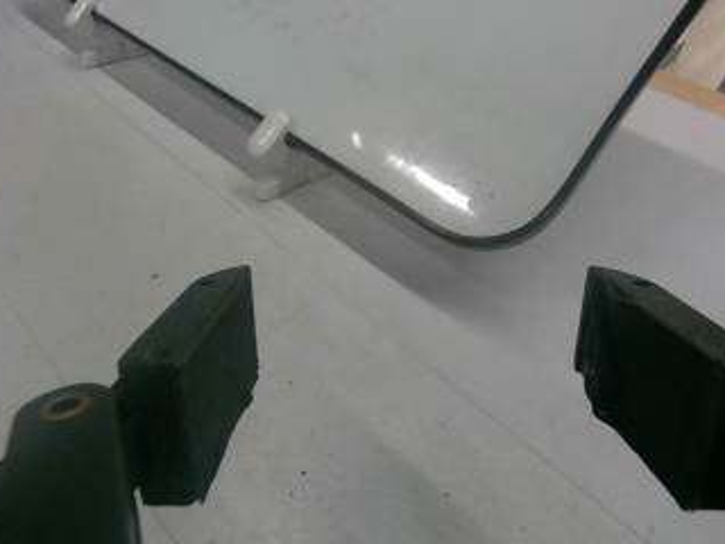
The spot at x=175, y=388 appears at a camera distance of 7 centimetres.
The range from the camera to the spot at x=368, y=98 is 20 centimetres.
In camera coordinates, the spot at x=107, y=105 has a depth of 27 centimetres.
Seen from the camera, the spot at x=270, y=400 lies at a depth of 16 centimetres.
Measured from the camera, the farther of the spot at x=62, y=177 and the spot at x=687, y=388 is the spot at x=62, y=177.
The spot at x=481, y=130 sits 18 centimetres from the camera.
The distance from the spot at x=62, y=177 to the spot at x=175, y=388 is 21 centimetres.
